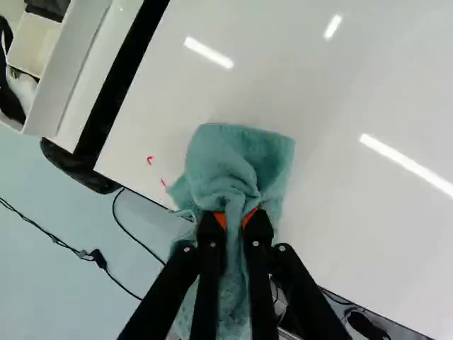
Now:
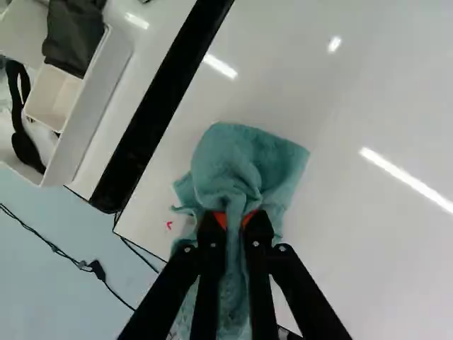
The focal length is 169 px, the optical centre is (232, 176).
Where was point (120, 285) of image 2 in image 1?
[122, 274]
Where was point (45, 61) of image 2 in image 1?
[27, 10]
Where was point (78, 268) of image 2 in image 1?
[79, 257]
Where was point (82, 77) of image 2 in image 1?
[62, 20]
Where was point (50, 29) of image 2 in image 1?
out of view
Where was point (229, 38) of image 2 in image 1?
out of view
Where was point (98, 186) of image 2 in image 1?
[82, 138]
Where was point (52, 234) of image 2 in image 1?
[52, 226]
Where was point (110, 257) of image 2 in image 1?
[111, 246]
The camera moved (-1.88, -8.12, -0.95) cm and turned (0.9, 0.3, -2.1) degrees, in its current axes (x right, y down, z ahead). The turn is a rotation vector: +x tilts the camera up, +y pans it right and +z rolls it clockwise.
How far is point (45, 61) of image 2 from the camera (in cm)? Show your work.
Match in image 1: (27, 10)
Lens distortion: too large to triangulate
Estimated depth ≈ 21.7 cm
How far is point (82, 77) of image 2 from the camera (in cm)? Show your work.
Match in image 1: (62, 20)
Lens distortion: too large to triangulate
Estimated depth ≈ 22.5 cm
